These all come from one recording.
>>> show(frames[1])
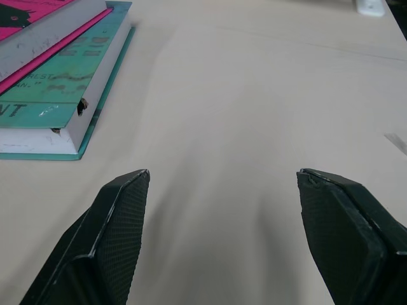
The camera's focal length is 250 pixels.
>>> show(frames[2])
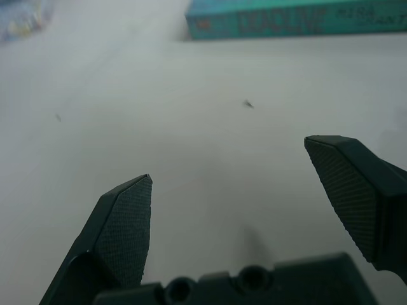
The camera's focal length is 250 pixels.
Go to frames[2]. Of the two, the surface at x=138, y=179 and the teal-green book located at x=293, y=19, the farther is the teal-green book located at x=293, y=19.
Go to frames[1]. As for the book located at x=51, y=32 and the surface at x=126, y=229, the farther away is the book located at x=51, y=32.
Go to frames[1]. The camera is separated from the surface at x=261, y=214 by 5.9 in.
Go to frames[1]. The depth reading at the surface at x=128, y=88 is 9.6 in.
